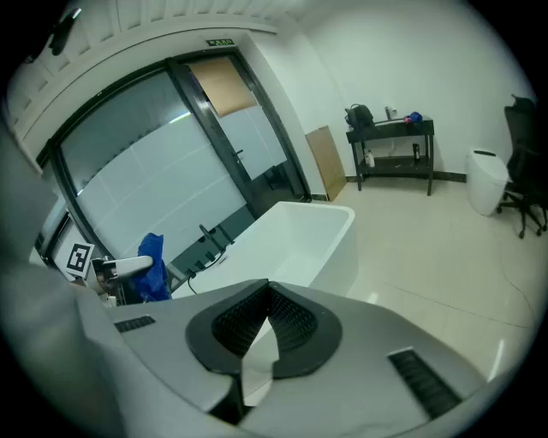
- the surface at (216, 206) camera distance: 130.0cm
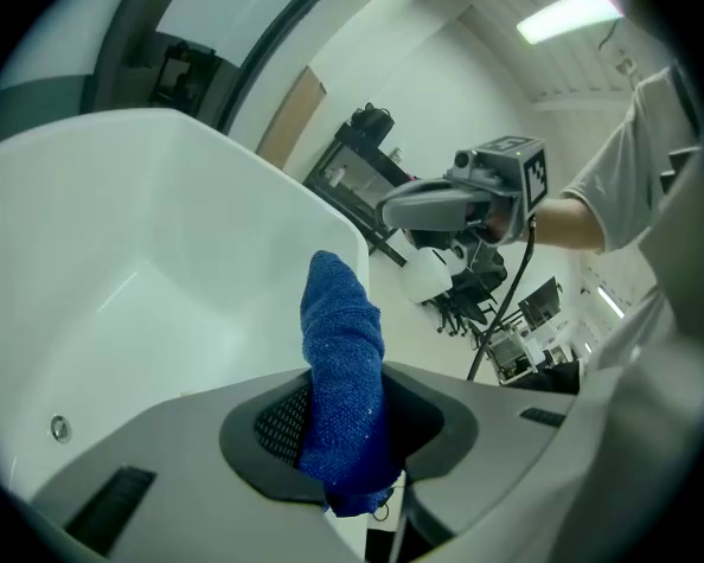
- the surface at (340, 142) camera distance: 119.3cm
